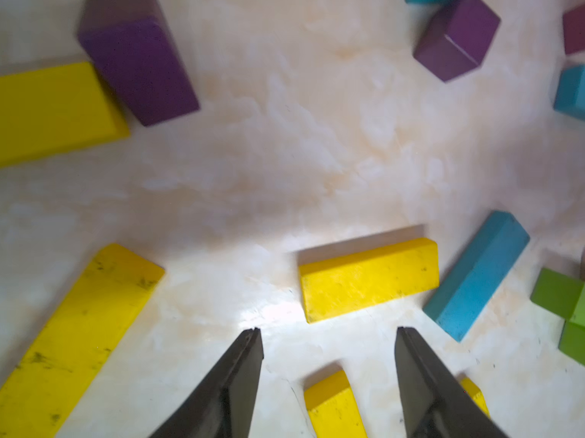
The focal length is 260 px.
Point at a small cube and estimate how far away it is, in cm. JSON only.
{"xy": [458, 35], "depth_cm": 13.8}
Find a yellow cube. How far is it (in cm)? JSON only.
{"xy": [27, 116], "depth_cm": 10.4}
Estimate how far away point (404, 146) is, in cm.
16.9
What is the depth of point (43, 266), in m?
0.123
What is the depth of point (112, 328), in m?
0.121
